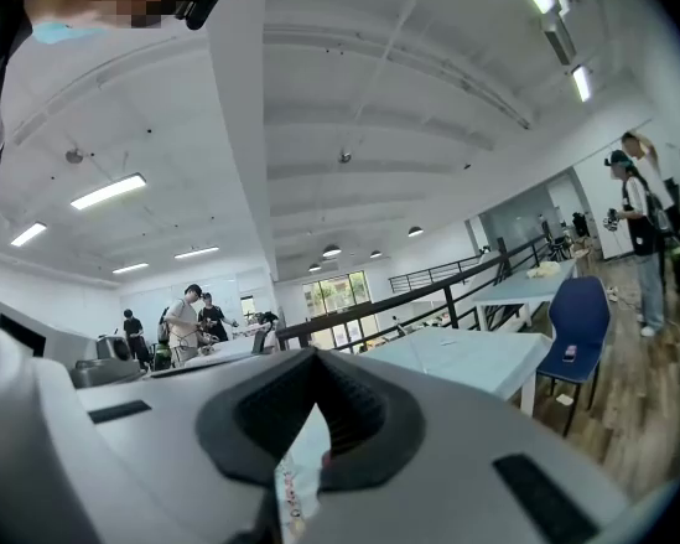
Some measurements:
[request] Tell me the distance from the viewpoint to point [405, 128]. No need to be exact.
[reply] 9 feet
[request] Locate a pale-clothed table with one point.
[reply] [458, 356]
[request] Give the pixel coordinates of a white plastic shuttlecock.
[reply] can't see any white plastic shuttlecock
